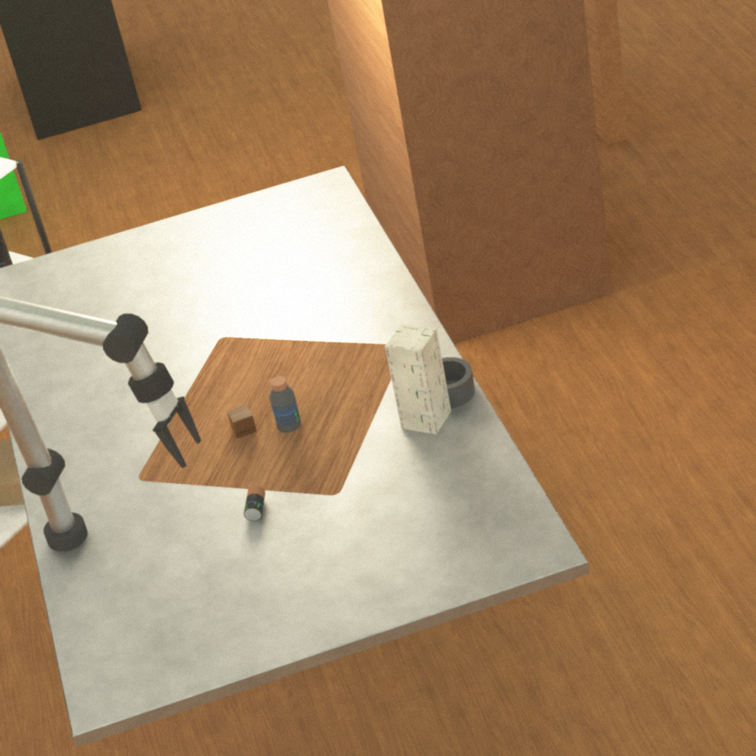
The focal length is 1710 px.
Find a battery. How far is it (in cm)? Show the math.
Location: (254, 503)
Edge pixels: (251, 520), (257, 486)
Span in pixels = sqrt((257 - 251)^2 + (520 - 486)^2) = 35 px
True span ≈ 6.4 cm
Depth = focal length * true span / span in pixels = 1710 * 6.4 / 35 = 312.7 cm
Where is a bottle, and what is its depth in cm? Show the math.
Location: (284, 405)
Edge pixels: (277, 376), (291, 432)
Span in pixels = sqrt((291 - 277)^2 + (432 - 376)^2) = 58 px
True span ≈ 11.6 cm
Depth = focal length * true span / span in pixels = 1710 * 11.6 / 58 = 342.0 cm
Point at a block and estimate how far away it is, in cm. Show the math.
Location: (242, 421)
Edge pixels: (237, 407), (246, 434)
Span in pixels = sqrt((246 - 237)^2 + (434 - 407)^2) = 28 px
True span ≈ 5.5 cm
Depth = focal length * true span / span in pixels = 1710 * 5.5 / 28 = 335.9 cm
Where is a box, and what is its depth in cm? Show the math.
Location: (418, 378)
Edge pixels: (408, 325), (427, 432)
Span in pixels = sqrt((427 - 408)^2 + (432 - 325)^2) = 109 px
True span ≈ 21.1 cm
Depth = focal length * true span / span in pixels = 1710 * 21.1 / 109 = 331.0 cm
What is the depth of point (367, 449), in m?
3.216
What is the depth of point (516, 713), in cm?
352.1
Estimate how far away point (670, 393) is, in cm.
425.7
